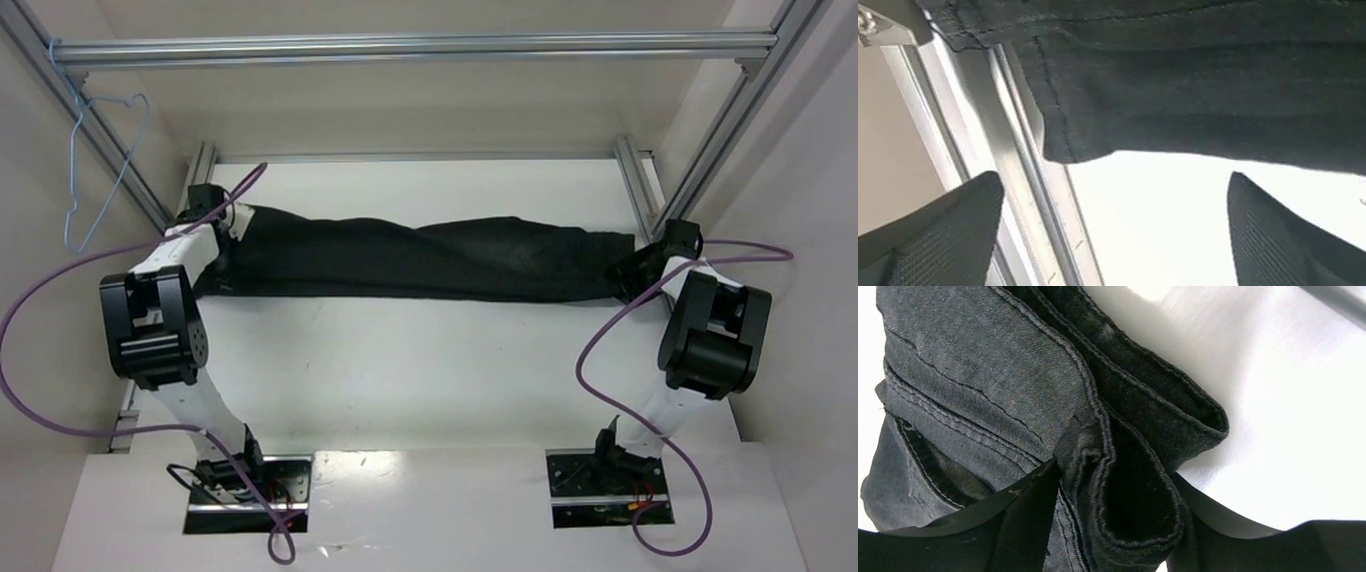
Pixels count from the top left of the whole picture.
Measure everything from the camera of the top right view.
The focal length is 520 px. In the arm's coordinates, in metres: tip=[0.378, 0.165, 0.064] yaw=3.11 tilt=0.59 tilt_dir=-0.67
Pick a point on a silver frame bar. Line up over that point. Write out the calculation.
Silver frame bar: at (962, 144)
Spot straight below the gripper: (1171, 116)
Gap right in the image ≈ -0.079 m
Gap up in the image ≈ -0.022 m
Image right, in the arm's axes = (cos(yaw), sin(yaw)) = (cos(3.11), sin(3.11)) = (-1.000, 0.032)
Image up, in the arm's axes = (-sin(yaw), cos(yaw)) = (-0.032, -1.000)
Move = gap right * image right + gap up * image up = -0.079 * (-1.000, 0.032) + (-0.022) * (-0.032, -1.000) = (0.080, 0.019) m
Target = tip + move = (0.378, 0.165) + (0.080, 0.019) = (0.458, 0.184) m
Distance to move = sqrt(0.080^2 + 0.019^2) = 0.082 m
Already lined up (within 0.02 m)? 0.082 >= 0.02, so no
